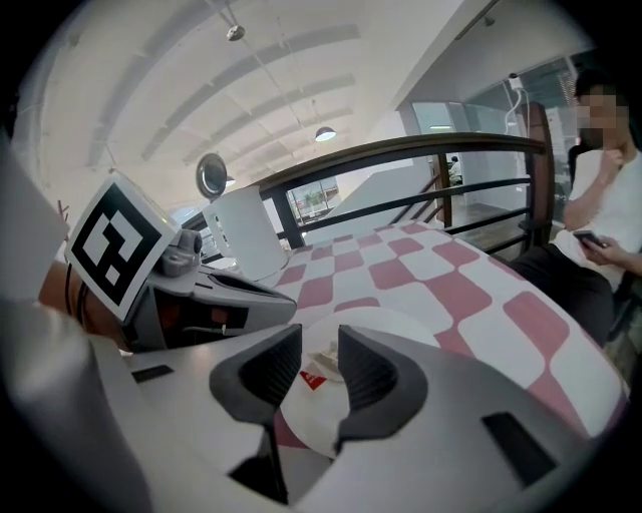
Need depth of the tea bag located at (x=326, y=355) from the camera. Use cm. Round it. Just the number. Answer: 12
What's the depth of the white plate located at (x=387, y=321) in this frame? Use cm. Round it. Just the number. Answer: 15
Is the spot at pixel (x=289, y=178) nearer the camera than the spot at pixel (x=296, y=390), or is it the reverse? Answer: spot at pixel (x=296, y=390)
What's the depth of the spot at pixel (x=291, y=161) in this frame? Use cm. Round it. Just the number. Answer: 577
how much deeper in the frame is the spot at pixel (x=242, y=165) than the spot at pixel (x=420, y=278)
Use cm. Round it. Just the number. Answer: 507
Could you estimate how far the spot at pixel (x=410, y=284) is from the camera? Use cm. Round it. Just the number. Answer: 20
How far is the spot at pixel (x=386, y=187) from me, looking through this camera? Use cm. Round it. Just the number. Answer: 186
